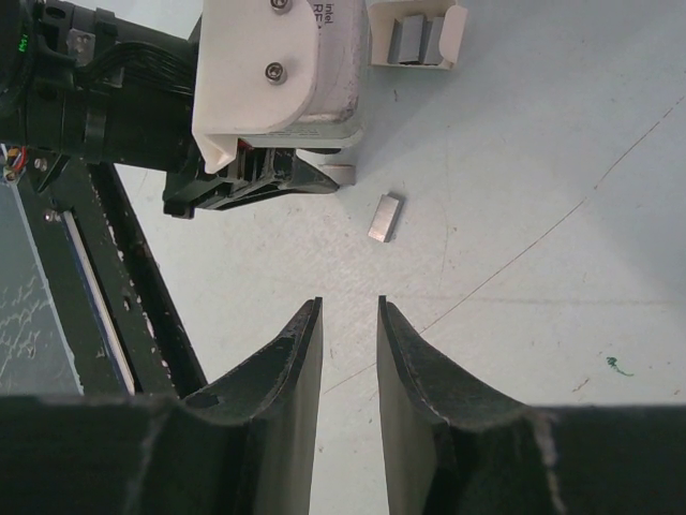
**Depth check: is the spot at pixel [376, 481] in front of the spot at pixel [214, 390] from the camera's point of view? (Y/N)**
N.

**Depth check: is the spot at pixel [455, 216] in front of the spot at pixel [583, 381] from the camera's point of view? (Y/N)**
N.

**Depth check: is the spot at pixel [13, 239] in front of the spot at pixel [321, 446] from the camera's point of view? (Y/N)**
N.

